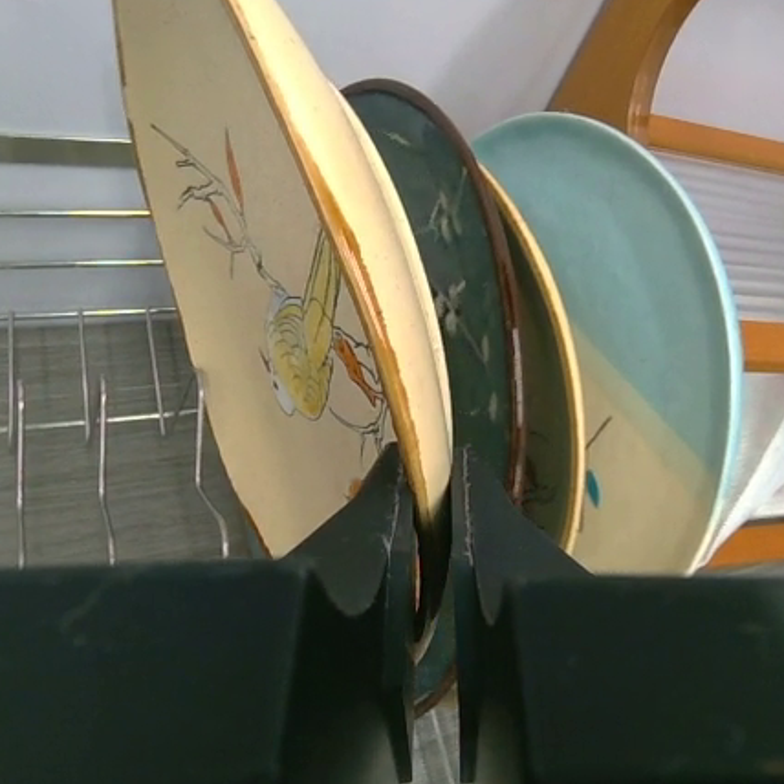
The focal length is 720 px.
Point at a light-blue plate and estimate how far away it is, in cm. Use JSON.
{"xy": [629, 250], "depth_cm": 23.3}
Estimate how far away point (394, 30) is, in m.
0.28
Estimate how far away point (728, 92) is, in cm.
35.4
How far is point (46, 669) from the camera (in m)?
0.03
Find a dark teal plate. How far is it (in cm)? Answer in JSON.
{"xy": [442, 189], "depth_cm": 20.9}
